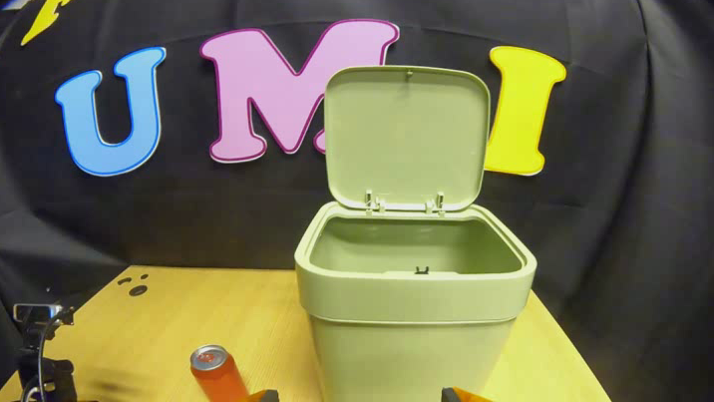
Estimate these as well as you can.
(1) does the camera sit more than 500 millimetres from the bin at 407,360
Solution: No
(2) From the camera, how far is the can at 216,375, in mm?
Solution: 313
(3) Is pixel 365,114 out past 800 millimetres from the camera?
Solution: No
